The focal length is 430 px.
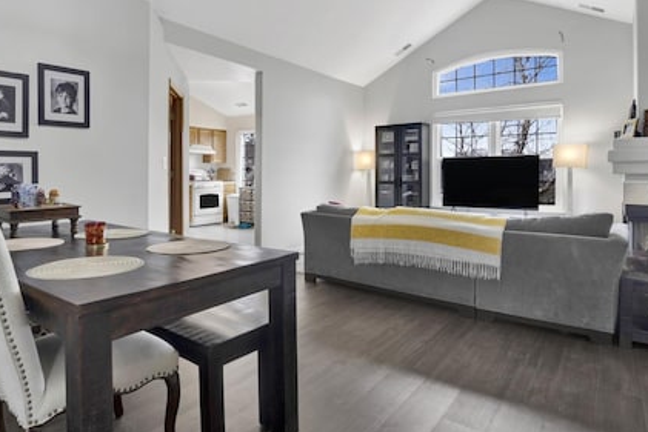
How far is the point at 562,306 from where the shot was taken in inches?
116

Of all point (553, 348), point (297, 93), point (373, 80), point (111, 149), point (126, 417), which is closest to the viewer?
point (126, 417)

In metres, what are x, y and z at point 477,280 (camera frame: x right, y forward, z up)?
(1.11, 3.26, -0.45)

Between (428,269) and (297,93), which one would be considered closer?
(428,269)

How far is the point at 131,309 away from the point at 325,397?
1.27 meters

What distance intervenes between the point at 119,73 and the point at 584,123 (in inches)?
215

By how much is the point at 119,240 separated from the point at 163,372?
79 cm

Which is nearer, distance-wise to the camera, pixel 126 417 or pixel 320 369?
pixel 126 417

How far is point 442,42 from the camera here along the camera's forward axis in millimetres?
6485

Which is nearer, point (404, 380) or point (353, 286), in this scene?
point (404, 380)

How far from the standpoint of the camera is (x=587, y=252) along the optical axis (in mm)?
2825

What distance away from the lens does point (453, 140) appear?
21.7 feet

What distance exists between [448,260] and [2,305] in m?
2.71

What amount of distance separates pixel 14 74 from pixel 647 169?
16.2 ft

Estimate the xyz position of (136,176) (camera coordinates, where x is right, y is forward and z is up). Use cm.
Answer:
(-159, 355, 34)

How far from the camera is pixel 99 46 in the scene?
3163 mm

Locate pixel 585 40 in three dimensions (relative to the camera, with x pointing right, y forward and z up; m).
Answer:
(3.30, 5.48, 2.24)

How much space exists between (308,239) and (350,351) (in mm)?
1531

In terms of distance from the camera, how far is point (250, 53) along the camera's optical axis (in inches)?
191

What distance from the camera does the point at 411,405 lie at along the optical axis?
215cm

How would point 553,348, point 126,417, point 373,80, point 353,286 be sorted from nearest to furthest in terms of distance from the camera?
1. point 126,417
2. point 553,348
3. point 353,286
4. point 373,80

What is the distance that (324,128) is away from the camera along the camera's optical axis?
6.27 m

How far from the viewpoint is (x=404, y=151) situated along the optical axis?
676 centimetres
